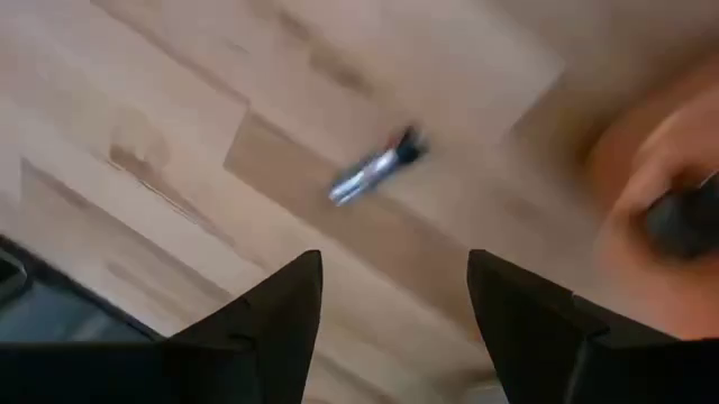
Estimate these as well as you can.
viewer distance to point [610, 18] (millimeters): 123
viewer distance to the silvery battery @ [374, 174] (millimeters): 174
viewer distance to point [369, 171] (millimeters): 174
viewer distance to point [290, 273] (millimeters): 86
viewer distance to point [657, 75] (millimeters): 128
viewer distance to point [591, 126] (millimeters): 141
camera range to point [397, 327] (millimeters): 221
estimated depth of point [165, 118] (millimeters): 188
